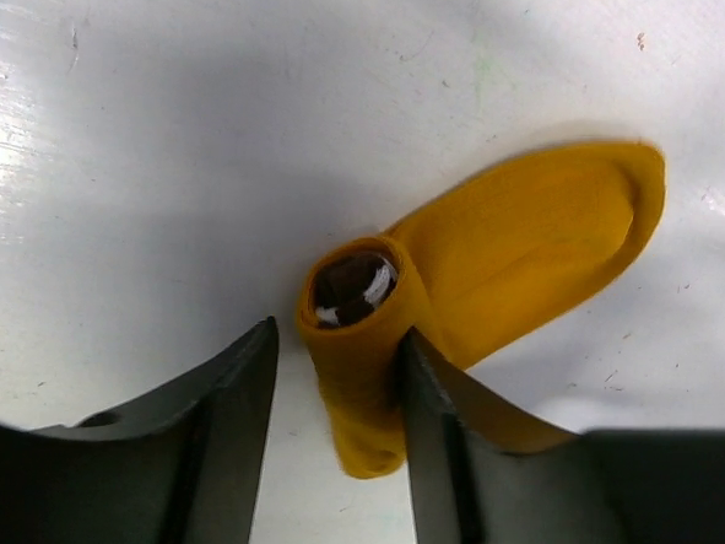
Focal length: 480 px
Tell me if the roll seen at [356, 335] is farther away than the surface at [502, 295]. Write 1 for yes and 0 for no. 0
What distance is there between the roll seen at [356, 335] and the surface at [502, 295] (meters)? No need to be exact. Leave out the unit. 0.07
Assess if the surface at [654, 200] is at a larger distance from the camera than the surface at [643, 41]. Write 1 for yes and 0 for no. 1
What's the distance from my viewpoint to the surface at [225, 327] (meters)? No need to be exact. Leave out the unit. 0.15
